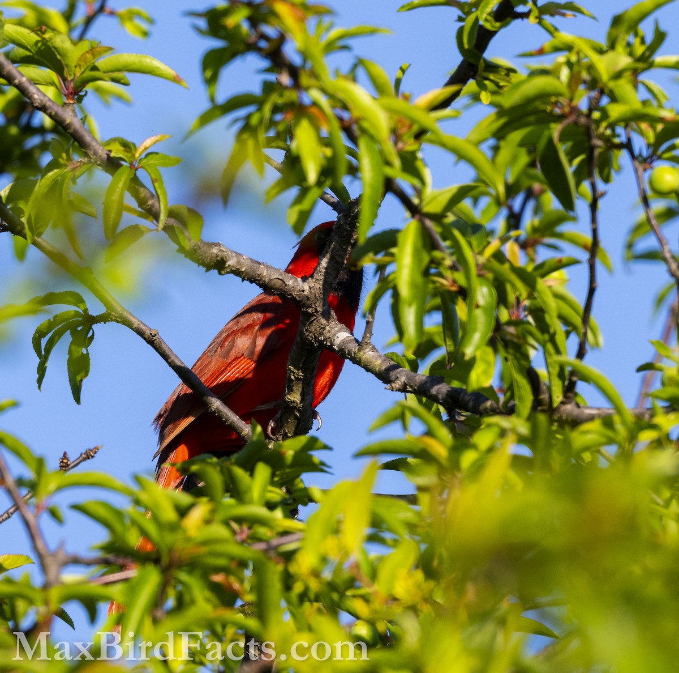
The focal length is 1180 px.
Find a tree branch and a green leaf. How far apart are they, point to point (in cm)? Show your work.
Tree branch: pixel (435, 384), depth ≈ 60.9 cm
Green leaf: pixel (412, 281), depth ≈ 51.2 cm
Gap in the image plane ≈ 5.2 cm
Depth gap = 60.9 − 51.2 = 9.7 cm
Straight-line distance = √(gap in the image plane² + depth gap²) = √(5.2² + 9.7²) = 11.0 cm
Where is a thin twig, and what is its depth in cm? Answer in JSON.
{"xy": [593, 248], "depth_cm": 53.5}
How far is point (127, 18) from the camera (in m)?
0.85
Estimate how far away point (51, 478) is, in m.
0.50
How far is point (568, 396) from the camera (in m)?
0.55
